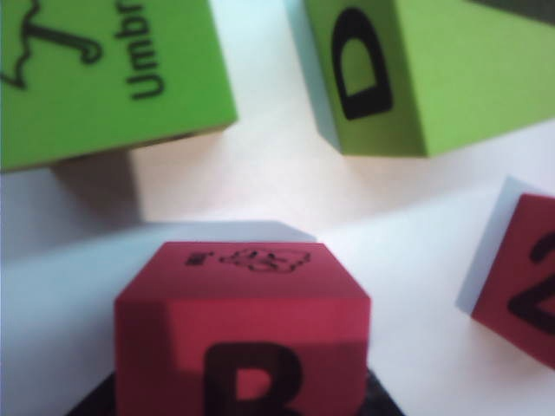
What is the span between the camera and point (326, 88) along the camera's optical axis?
0.125 metres

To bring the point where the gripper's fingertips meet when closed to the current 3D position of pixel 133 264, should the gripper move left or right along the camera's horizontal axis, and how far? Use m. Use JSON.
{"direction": "left", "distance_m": 0.038}

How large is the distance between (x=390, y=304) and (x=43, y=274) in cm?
11.4

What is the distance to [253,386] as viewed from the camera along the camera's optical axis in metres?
0.080

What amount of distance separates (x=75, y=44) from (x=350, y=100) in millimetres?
69

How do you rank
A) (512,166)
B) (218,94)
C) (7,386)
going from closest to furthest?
(218,94), (7,386), (512,166)

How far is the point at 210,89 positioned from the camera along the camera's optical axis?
0.072 m

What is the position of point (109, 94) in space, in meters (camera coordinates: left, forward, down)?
(0.030, 0.068, -0.020)

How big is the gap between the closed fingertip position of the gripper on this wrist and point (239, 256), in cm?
2.9

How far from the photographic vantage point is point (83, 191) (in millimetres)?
116

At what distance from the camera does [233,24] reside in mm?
117

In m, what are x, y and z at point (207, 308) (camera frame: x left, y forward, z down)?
(0.015, 0.077, 0.020)

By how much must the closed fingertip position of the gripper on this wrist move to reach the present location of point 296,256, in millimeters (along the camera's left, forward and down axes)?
(-12, 15, -24)

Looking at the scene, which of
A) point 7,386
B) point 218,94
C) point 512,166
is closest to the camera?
point 218,94

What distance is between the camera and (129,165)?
0.118m

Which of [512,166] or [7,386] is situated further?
[512,166]

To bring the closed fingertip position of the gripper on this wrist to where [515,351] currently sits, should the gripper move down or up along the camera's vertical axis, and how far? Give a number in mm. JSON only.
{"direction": "down", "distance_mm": 19}

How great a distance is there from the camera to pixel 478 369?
0.155 meters

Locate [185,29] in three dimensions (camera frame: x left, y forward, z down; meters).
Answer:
(0.017, 0.069, -0.032)

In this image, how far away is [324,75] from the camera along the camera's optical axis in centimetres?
12.2

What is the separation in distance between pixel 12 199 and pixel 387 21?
0.359 feet

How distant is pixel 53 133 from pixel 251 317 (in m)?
0.049

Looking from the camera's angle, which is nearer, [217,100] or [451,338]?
[217,100]

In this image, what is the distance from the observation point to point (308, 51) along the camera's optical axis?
123 millimetres

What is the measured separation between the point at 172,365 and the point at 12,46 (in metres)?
0.063

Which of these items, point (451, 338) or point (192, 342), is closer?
point (192, 342)
